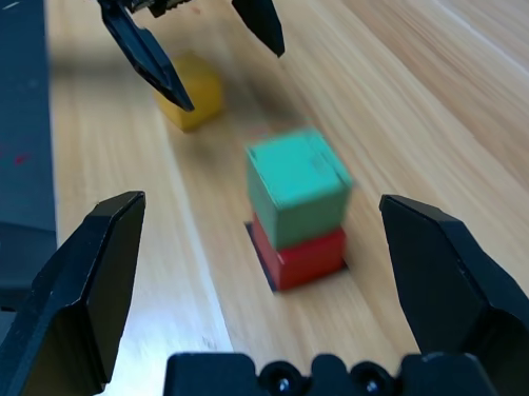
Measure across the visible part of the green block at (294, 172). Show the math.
True size: about 5.5 cm
Edge pixels: (281, 135), (317, 236)
Apparent size = sqrt((317 - 281)^2 + (236 - 135)^2) = 107 px
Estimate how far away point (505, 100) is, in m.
0.319
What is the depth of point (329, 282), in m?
0.244
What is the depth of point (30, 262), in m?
0.446
